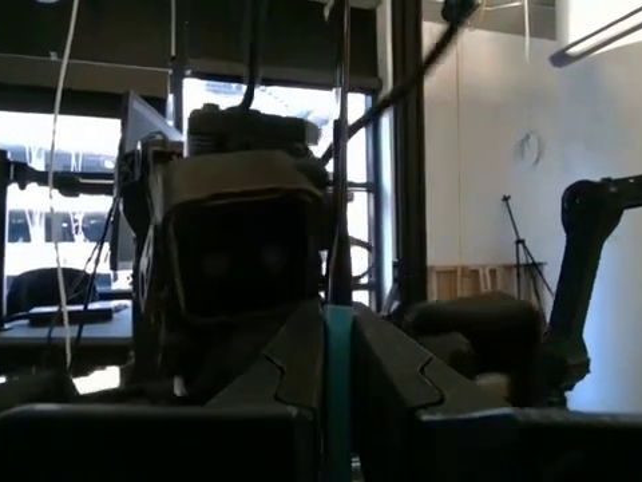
**Question:** What depth does the camera see the slim teal spatula near x=336, y=388 at?
**Answer:** 0.09 m.

**Question:** For this image, determine the depth of the point at x=76, y=181.
**Answer:** 1.03 m.

**Question:** Please report how much more distance separates the camera from the point at x=637, y=299 than from the point at x=203, y=277.
**Answer:** 2.62 m.

**Question:** Judging from the image, how far is the point at x=203, y=277 from the slim teal spatula near x=336, y=388?
**Answer:** 0.07 m.

**Question:** Please compute the straight-line distance between the point at x=524, y=253 and the point at x=459, y=263.
**Answer:** 0.57 m.

**Question:** What is the depth value of the point at x=273, y=87?
**Answer:** 3.26 m.

**Question:** If I'm looking through this camera, how far away is the point at x=459, y=263?
**Answer:** 3.23 m.

